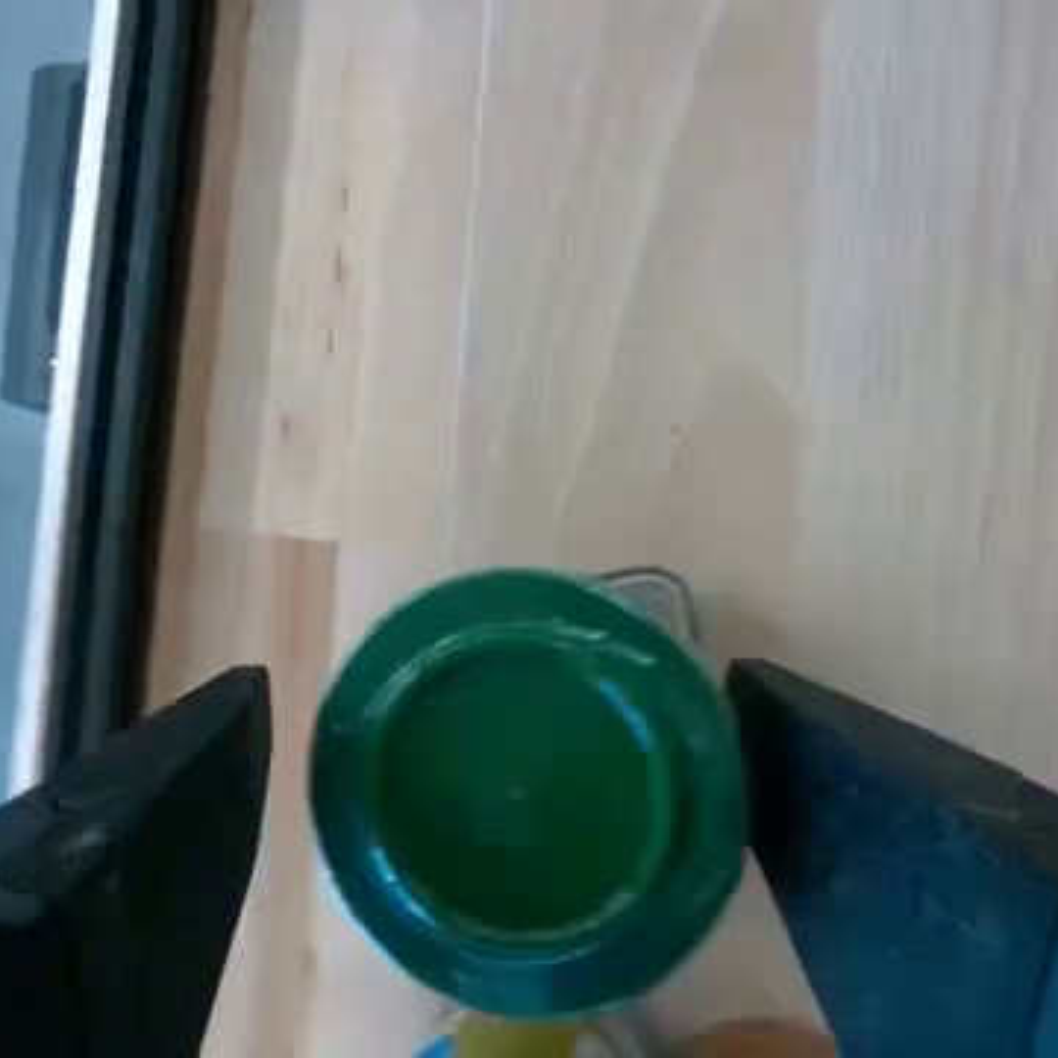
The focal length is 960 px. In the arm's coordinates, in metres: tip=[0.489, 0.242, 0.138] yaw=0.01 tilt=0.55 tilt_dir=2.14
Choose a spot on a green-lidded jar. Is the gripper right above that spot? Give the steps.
Green-lidded jar: pixel (524, 771)
Where the gripper would land: (505, 702)
Error right in the image ≈ 0.006 m
Error up in the image ≈ -0.005 m
Image right, in the arm's axes = (cos(yaw), sin(yaw)) = (cos(0.01), sin(0.01)) = (1.000, 0.010)
Image up, in the arm's axes = (-sin(yaw), cos(yaw)) = (-0.010, 1.000)
Move = error right × image right + error up × image up = 0.006 × (1.000, 0.010) + (-0.005) × (-0.010, 1.000) = (0.006, -0.005) m
Target = tip + move = (0.489, 0.242) + (0.006, -0.005) = (0.495, 0.237) m
Length of the move = √(0.006² + (-0.005)²) = 0.008 m
Lined up (within 0.02 m)? 0.008 < 0.02, so yes
